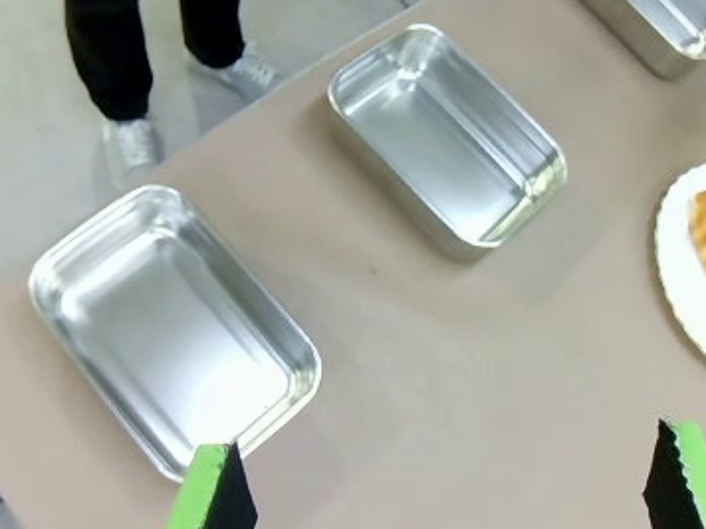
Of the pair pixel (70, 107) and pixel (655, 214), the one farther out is pixel (70, 107).
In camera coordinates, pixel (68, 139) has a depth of one hundred fifty centimetres.
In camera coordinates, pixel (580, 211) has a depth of sixty-two centimetres.
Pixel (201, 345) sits fifty-one centimetres from the camera.
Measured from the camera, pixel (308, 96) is fifty-nine centimetres away.
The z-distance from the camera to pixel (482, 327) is fifty-six centimetres.
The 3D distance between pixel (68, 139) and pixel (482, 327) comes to one hundred twenty-four centimetres.
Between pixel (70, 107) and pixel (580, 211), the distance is one hundred twenty-eight centimetres.
